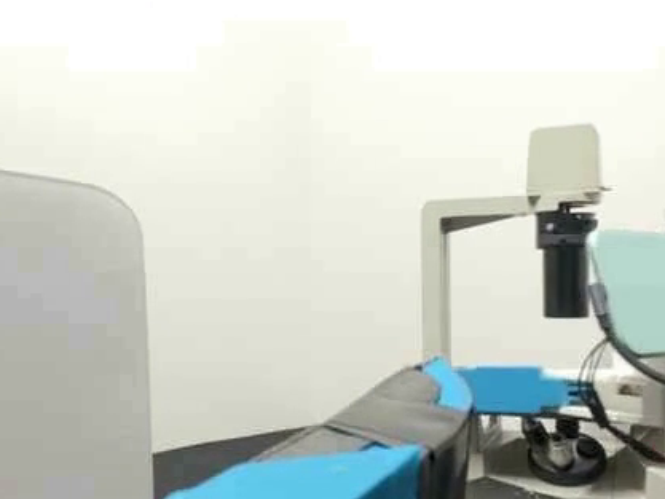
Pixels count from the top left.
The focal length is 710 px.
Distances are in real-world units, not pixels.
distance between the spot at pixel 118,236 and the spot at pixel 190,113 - 83 centimetres
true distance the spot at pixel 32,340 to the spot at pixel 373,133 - 93 centimetres
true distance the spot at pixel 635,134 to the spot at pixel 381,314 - 52 centimetres
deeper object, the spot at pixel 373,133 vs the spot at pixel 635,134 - the spot at pixel 373,133
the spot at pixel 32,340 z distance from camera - 43 centimetres
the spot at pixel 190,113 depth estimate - 127 centimetres
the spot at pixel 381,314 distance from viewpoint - 126 centimetres
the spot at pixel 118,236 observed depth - 47 centimetres
